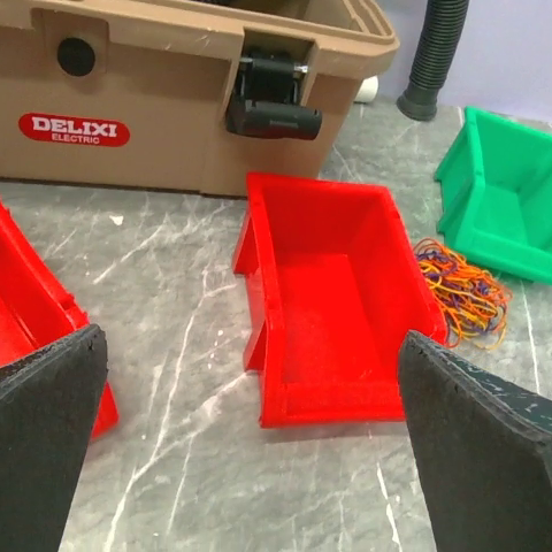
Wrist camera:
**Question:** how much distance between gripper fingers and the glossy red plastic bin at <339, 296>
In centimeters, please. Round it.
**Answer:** From the fingertips, the distance to the glossy red plastic bin at <339, 296> comes to 28 centimeters.

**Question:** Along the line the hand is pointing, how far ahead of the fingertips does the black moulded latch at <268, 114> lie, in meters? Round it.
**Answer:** The axial distance from the jaws to the black moulded latch at <268, 114> is 0.19 meters.

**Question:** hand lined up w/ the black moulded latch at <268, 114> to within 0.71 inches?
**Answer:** No

